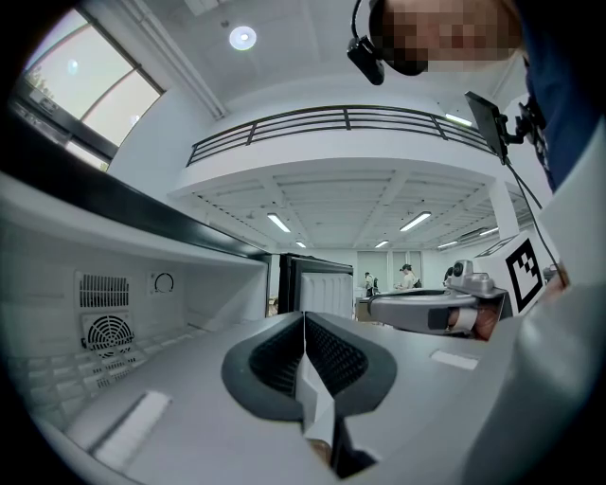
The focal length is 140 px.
**The point at (194,332) is how far from the camera?**
around 24 centimetres

**Now determine: the point at (222,307) or the point at (193,131), which is farther from the camera?**
the point at (193,131)

**What's the z-distance of the point at (237,187) from the camera?**
around 244 centimetres

**Say the depth of the point at (222,211).**
around 354 centimetres

**Of the point at (391,266) and the point at (336,292), which has the smaller depth?**
the point at (336,292)

**In three-dimensional space, how far apart are the point at (237,187) and the point at (222,307)?**
around 271 centimetres

